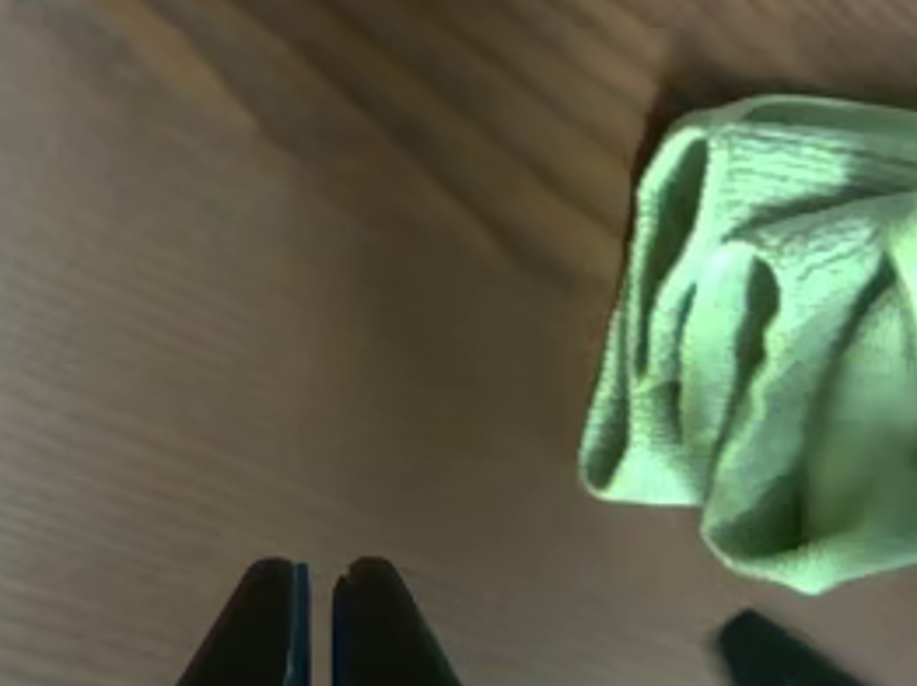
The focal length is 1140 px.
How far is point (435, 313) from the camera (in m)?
0.279
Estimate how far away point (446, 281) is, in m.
0.279
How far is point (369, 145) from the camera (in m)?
0.265
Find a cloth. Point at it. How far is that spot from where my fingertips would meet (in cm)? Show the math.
Where the fingertips would meet: at (303, 615), depth ≈ 9.5 cm
Cloth: at (869, 264), depth ≈ 27.1 cm
Forward = object depth − fingertip depth = 27.1 − 9.5 = 17.6 cm
Right of the fingertips ≈ 13.3 cm
Down from the fingertips ≈ -2.1 cm
Distance = √(forward² + right² + down²) = √(17.6² + 13.3² + (-2.1)²) = 22.2 cm
